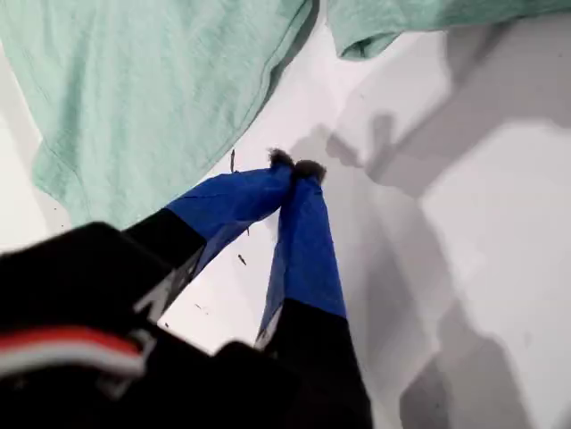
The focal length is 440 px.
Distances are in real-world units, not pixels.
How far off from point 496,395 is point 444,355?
0.02m

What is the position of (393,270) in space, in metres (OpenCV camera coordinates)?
(0.044, 0.022, 0.175)

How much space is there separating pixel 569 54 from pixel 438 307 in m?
0.09

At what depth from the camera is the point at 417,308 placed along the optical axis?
0.17 metres

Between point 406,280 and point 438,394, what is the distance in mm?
46

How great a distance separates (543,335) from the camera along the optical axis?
0.15 metres

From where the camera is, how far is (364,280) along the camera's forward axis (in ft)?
0.60

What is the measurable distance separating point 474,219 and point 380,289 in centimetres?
4.7

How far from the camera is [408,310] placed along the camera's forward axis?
17.4 cm

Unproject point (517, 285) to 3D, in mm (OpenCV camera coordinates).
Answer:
(80, 24, 150)

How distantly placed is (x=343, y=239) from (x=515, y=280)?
0.07 metres

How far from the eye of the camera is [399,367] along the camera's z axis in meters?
0.18

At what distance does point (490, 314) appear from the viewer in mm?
156

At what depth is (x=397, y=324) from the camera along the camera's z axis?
178 millimetres

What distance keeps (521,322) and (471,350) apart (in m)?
0.02

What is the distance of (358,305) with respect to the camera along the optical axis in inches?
7.37

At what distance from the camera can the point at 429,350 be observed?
171 mm

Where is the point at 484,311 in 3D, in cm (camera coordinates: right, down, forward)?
(7.2, 3.5, 15.7)
